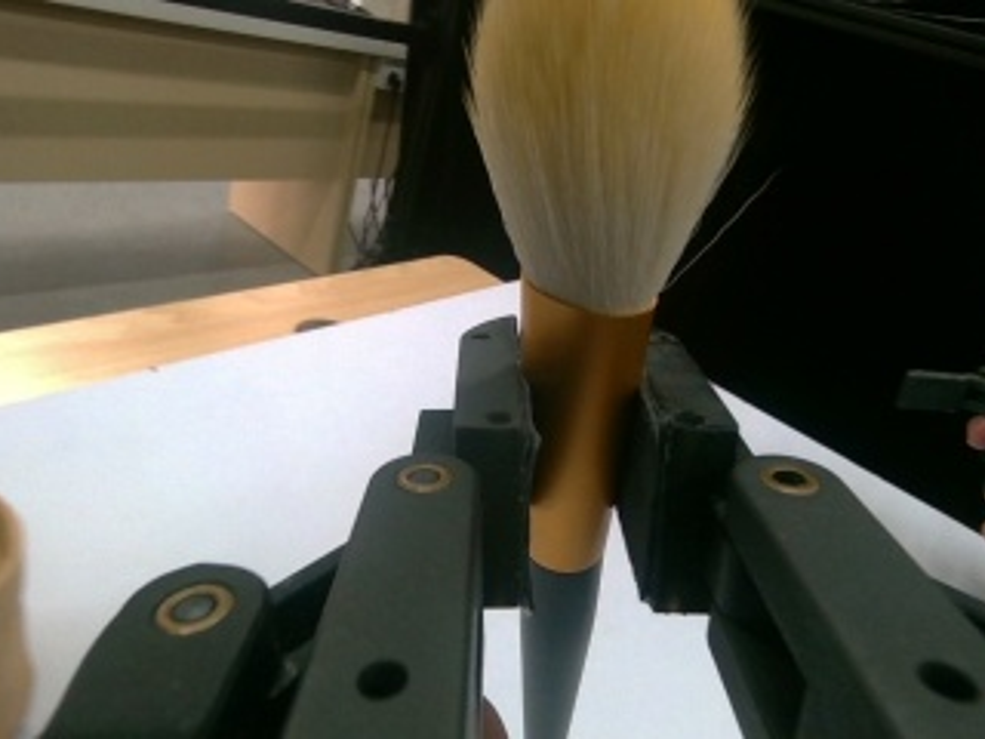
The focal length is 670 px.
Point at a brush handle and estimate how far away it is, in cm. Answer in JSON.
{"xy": [564, 592], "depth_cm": 10.6}
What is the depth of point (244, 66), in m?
1.584
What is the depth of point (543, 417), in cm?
9.5
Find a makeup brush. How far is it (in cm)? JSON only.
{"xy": [611, 78], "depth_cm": 7.2}
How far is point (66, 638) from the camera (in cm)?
25.7
